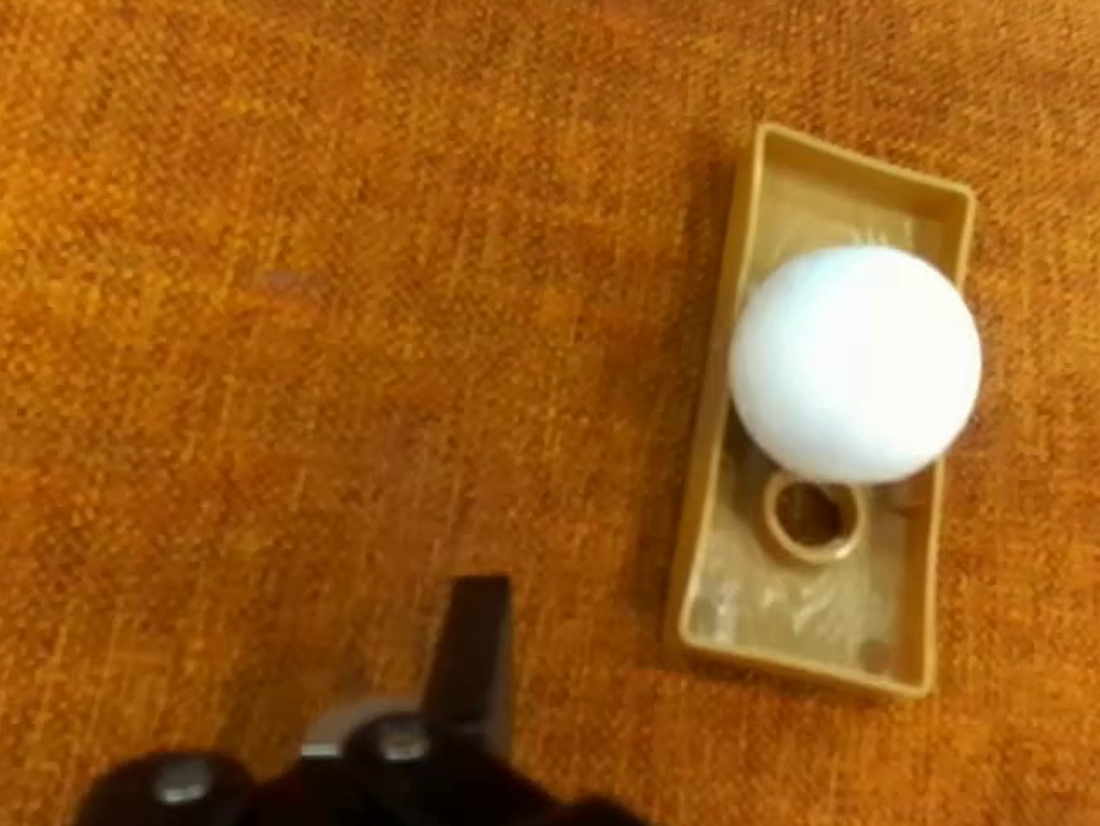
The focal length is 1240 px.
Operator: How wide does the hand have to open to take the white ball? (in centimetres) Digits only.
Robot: 3.7
